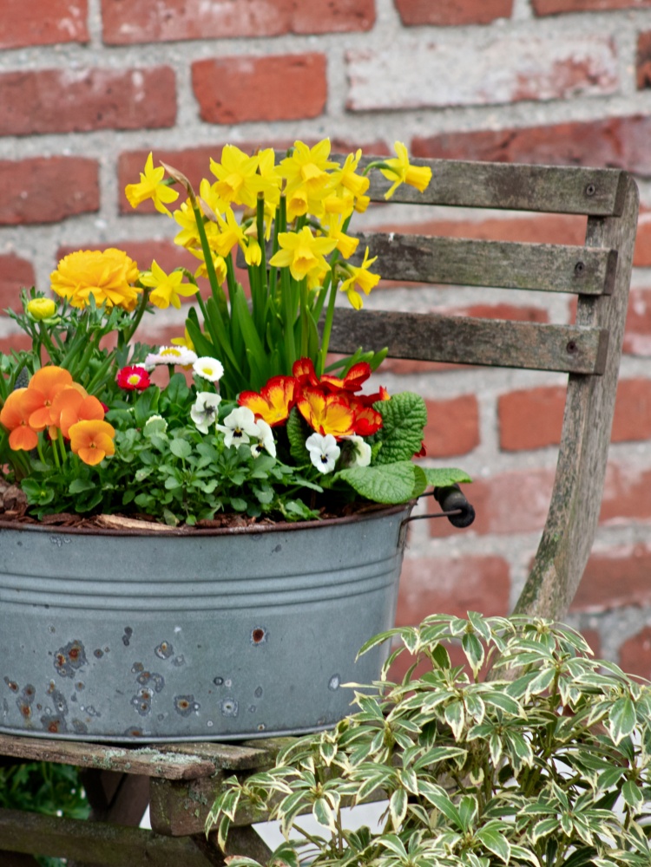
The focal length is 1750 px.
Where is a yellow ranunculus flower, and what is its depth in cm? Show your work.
Location: (97, 278)
Opposite edges: (50, 274), (135, 281)
Span in the image = sqrt((135 - 50)^2 + (281 - 274)^2) = 85 px
Physical span: about 6.1 cm
Depth = focal length * physical span / span in the image = 1750 * 6.1 / 85 = 125.6 cm
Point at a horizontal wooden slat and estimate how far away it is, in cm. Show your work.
Location: (470, 340)
Opposite edges: (332, 329), (606, 353)
Span in the image = sqrt((606 - 332)^2 + (353 - 329)^2) = 275 px
Physical span: about 21.6 cm
Depth = focal length * physical span / span in the image = 1750 * 21.6 / 275 = 137.5 cm
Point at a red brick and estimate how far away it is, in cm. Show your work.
Location: (259, 88)
Opposite edges: (193, 89), (325, 84)
Span in the image = sqrt((325 - 193)^2 + (89 - 84)^2) = 132 px
Physical span: about 12.0 cm
Depth = focal length * physical span / span in the image = 1750 * 12.0 / 132 = 159.1 cm
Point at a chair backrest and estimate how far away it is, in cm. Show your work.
Location: (518, 337)
Opposite edges: (483, 164), (567, 608)
Span in the image = sqrt((567 - 483)^2 + (608 - 164)^2) = 452 px
Physical span: about 35.2 cm
Depth = focal length * physical span / span in the image = 1750 * 35.2 / 452 = 136.3 cm
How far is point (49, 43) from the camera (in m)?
1.559
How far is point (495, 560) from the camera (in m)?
1.686
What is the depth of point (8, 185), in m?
1.572
